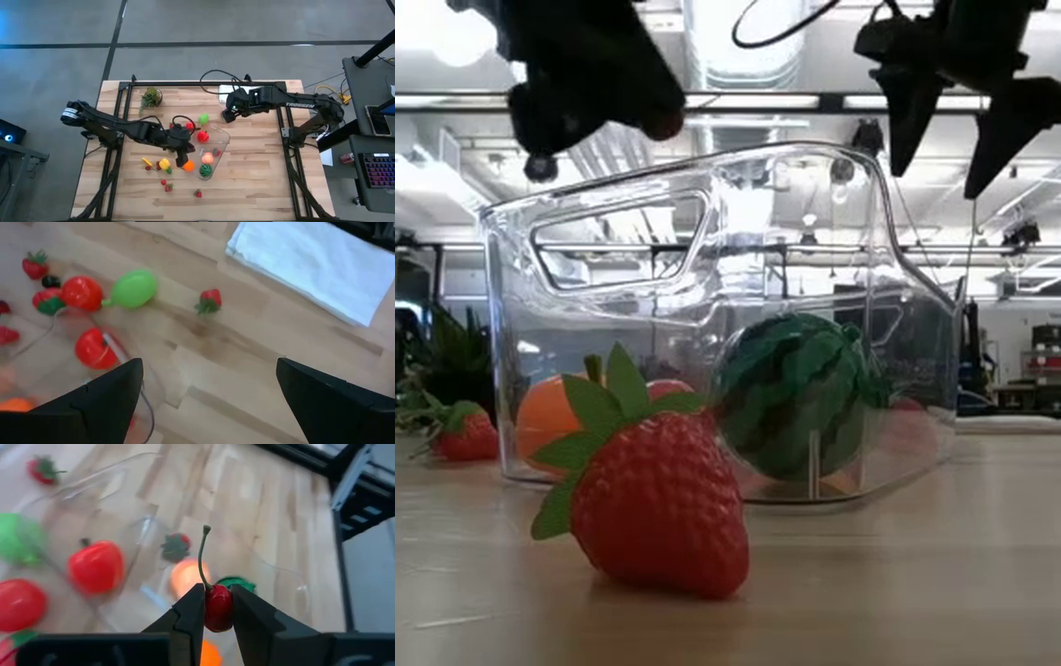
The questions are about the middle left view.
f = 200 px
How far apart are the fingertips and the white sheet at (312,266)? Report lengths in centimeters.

27.8 centimeters

